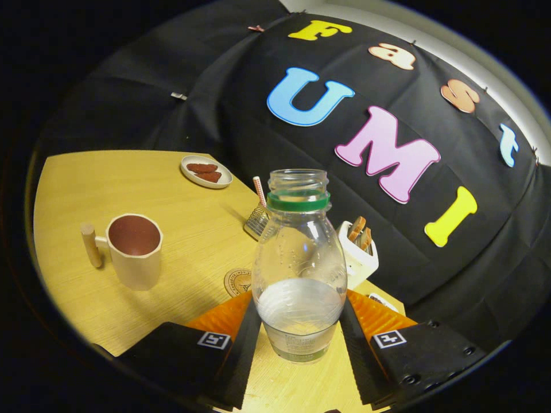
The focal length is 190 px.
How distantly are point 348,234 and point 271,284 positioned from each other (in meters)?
0.379

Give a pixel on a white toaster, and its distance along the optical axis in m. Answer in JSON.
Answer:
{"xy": [359, 255], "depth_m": 0.348}

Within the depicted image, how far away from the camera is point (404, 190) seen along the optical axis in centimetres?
58.1

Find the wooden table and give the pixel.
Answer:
(101, 183)

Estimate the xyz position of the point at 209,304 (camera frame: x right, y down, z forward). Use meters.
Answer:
(-0.117, 0.184, 0.262)

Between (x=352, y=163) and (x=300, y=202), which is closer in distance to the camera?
(x=300, y=202)

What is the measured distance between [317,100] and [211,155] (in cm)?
60.6

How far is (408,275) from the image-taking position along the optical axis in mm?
623

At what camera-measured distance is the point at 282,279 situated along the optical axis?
9.1 centimetres

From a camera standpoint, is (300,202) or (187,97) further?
(187,97)

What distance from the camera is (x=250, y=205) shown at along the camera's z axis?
69.6cm

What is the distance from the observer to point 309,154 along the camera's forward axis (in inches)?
27.29

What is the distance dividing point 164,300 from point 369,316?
29.9cm

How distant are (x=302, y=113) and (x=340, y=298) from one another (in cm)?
77.0

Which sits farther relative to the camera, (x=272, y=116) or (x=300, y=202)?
(x=272, y=116)

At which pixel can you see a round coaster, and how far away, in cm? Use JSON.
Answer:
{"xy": [237, 282], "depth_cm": 33.3}

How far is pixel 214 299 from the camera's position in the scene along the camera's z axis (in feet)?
0.908

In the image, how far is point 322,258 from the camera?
0.090 metres

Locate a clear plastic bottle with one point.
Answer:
[299,261]

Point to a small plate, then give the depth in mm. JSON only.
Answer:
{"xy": [206, 171], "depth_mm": 707}

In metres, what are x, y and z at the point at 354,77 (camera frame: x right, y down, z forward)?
(0.307, -0.652, 0.569)

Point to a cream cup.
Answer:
(134, 249)

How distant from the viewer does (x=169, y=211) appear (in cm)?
43.4
